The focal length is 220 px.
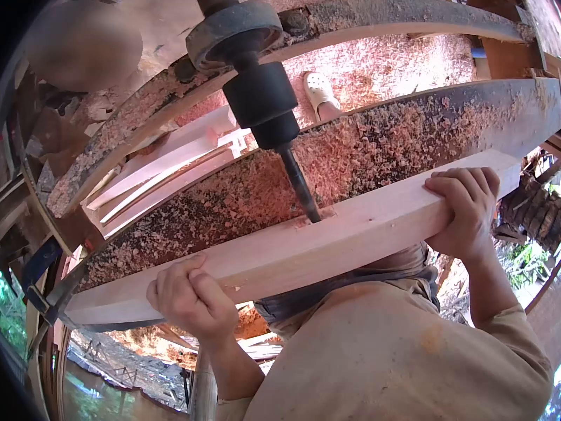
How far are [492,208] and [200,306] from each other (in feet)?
1.228

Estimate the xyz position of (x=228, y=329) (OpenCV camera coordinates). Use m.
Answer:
(-0.066, 0.143, 0.228)

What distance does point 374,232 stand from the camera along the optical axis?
0.700 ft

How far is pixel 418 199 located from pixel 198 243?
309 millimetres

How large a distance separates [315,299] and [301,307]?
0.038 meters

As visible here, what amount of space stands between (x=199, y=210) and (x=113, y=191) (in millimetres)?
752

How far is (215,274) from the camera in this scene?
23.6 centimetres

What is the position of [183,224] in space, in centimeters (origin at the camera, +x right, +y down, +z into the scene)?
(-14.3, 2.0, 29.3)

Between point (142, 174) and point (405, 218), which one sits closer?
point (405, 218)

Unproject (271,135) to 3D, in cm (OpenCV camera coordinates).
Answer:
(-1.0, -7.4, 20.5)

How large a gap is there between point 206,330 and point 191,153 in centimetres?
57.0

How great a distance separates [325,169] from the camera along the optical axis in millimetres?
268

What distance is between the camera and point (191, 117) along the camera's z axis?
75.8 centimetres

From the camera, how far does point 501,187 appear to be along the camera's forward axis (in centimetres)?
18.3

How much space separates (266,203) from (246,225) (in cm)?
4.5

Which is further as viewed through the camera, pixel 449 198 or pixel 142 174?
pixel 142 174

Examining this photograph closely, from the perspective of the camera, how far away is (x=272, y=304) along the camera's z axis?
16.71 inches

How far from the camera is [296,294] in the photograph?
1.302 ft

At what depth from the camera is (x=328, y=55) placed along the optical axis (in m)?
0.659

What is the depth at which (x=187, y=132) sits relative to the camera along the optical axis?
0.626 m
